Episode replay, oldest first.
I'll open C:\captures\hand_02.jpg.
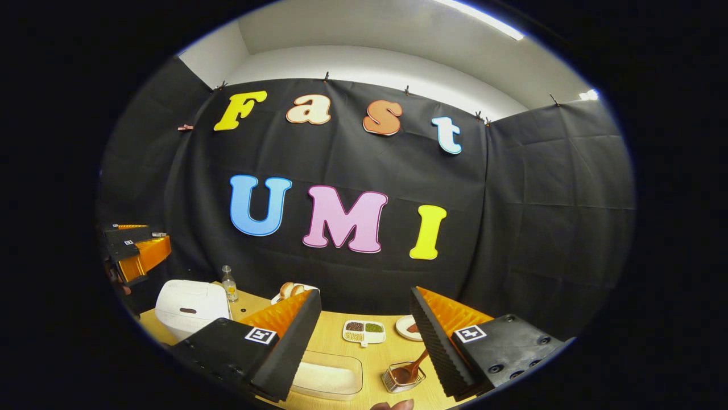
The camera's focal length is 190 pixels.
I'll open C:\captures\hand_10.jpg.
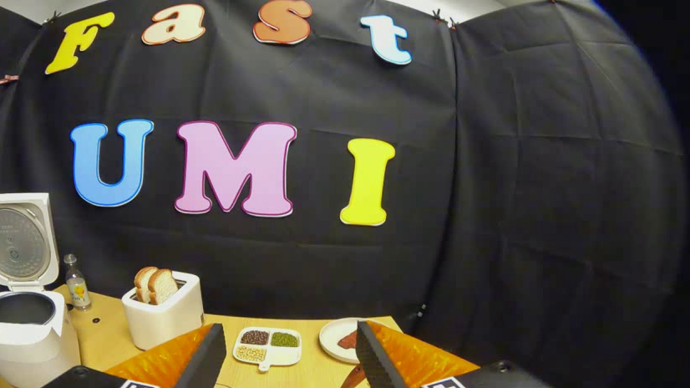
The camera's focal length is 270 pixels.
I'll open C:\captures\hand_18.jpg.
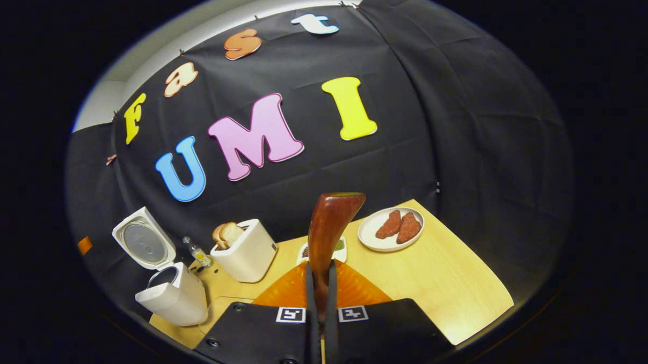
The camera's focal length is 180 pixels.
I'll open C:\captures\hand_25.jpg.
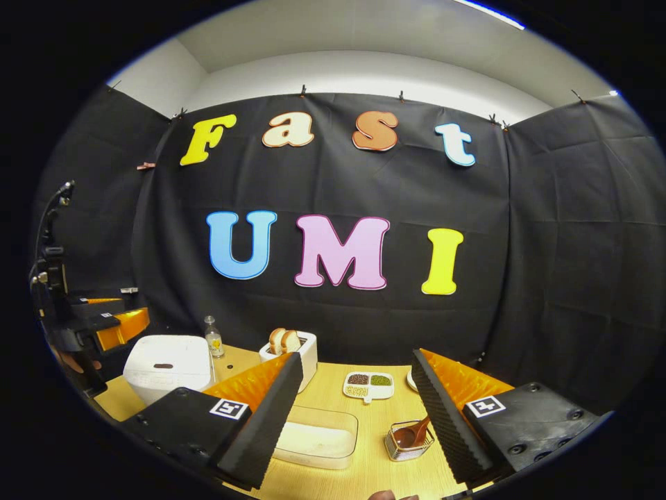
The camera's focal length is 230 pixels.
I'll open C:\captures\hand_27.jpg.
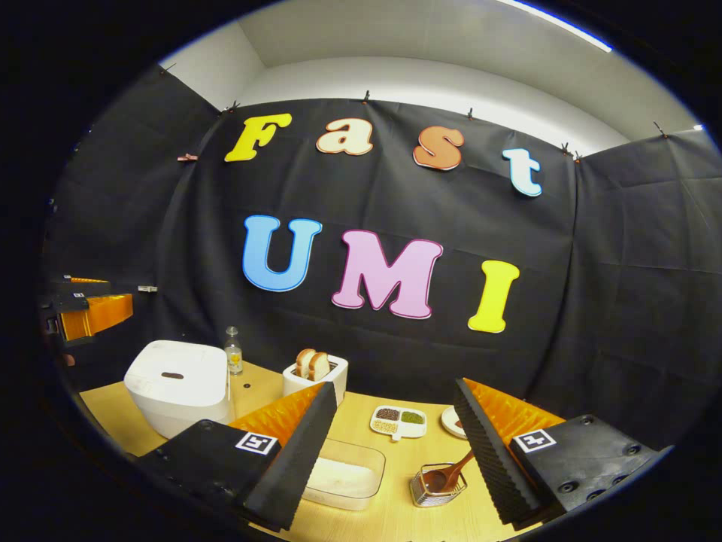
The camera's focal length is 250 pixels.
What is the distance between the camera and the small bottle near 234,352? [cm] 68.7
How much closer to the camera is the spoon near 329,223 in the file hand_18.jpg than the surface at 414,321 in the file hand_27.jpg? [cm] 70.9
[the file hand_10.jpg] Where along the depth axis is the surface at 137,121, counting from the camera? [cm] 61.3
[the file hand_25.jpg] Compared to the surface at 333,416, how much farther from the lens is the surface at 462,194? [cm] 38.4
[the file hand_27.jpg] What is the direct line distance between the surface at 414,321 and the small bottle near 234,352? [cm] 64.0
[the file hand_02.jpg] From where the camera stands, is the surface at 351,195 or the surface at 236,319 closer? surface at 236,319
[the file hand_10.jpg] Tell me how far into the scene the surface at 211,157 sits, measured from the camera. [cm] 69.7
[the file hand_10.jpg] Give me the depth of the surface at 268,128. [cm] 74.4
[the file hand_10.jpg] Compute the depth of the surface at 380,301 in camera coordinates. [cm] 87.9
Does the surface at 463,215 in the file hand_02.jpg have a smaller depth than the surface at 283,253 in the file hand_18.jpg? No
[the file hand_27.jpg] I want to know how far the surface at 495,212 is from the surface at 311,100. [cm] 104.7
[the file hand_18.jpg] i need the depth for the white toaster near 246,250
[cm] 43.5
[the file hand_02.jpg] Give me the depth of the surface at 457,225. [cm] 87.8
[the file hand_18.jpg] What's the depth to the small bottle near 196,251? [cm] 54.0
